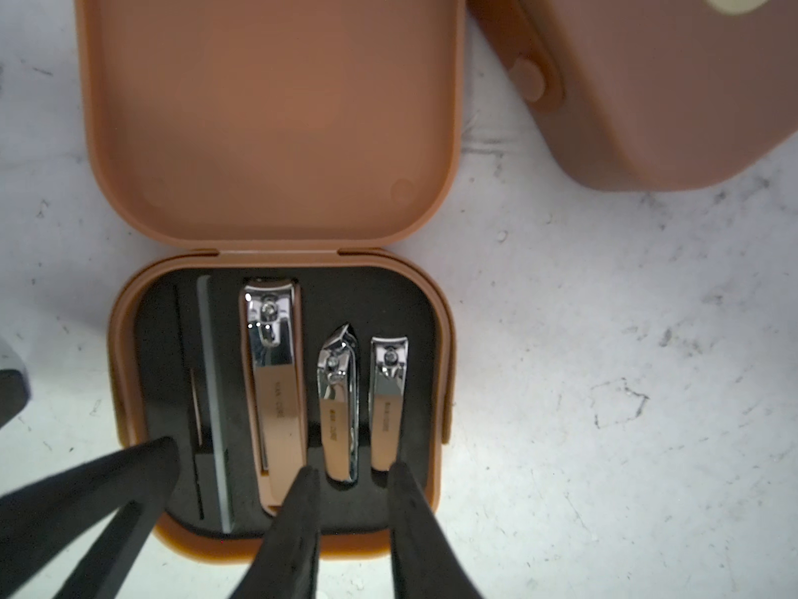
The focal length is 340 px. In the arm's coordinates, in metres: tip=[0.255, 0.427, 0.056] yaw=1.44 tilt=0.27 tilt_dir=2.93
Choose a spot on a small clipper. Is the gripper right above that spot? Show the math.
Small clipper: pixel (338, 352)
Spot straight below the gripper: (351, 430)
Offset right in the picture ≈ -0.005 m
Offset up in the picture ≈ 0.029 m
Picture right, in the arm's axes = (cos(yaw), sin(yaw)) = (cos(1.44), sin(1.44)) = (0.130, 0.991)
Picture up, in the arm's axes = (-sin(yaw), cos(yaw)) = (-0.991, 0.130)
Move = offset right × picture right + offset up × picture up = -0.005 × (0.130, 0.991) + 0.029 × (-0.991, 0.130) = (-0.029, -0.001) m
New position = tip + move = (0.255, 0.427) + (-0.029, -0.001) = (0.226, 0.426) m
Distance to move = √((-0.029)² + (-0.001)²) = 0.029 m
Lined up (within 0.02 m)? 0.029 ≥ 0.02, so no
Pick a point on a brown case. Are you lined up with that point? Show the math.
Brown case: pixel (664, 90)
Spot straight below the gripper: (351, 430)
Offset right in the picture ≈ 0.079 m
Offset up in the picture ≈ 0.099 m
Picture right, in the arm's axes = (cos(yaw), sin(yaw)) = (cos(1.44), sin(1.44)) = (0.130, 0.991)
Picture up, in the arm's axes = (-sin(yaw), cos(yaw)) = (-0.991, 0.130)
Move = offset right × picture right + offset up × picture up = 0.079 × (0.130, 0.991) + 0.099 × (-0.991, 0.130) = (-0.088, 0.091) m
New position = tip + move = (0.255, 0.427) + (-0.088, 0.091) = (0.167, 0.518) m
Distance to move = √((-0.088)² + 0.091²) = 0.127 m
Lined up (within 0.02 m)? 0.127 ≥ 0.02, so no
